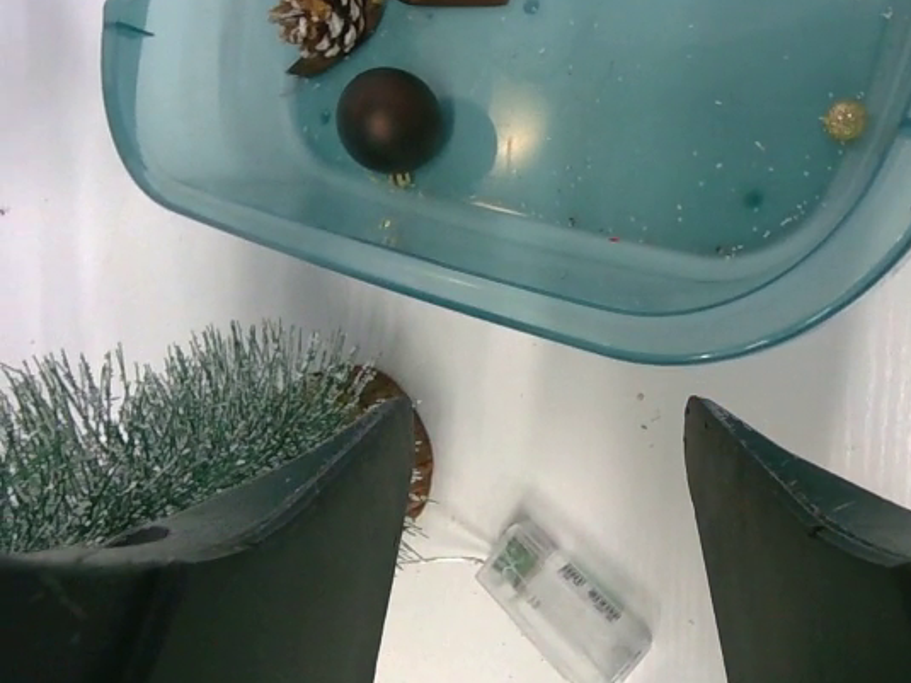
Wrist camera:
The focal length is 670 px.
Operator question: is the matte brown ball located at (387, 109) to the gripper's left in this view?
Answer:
yep
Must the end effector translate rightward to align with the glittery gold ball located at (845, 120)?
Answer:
yep
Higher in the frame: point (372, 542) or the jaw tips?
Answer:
the jaw tips
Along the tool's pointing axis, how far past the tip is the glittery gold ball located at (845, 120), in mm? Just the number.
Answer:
120
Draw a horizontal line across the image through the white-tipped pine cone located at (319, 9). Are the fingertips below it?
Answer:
yep
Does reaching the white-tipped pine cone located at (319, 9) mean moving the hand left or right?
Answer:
left
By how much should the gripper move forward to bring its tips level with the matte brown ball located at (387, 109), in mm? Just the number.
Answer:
173
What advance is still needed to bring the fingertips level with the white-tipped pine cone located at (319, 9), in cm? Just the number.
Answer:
23.4
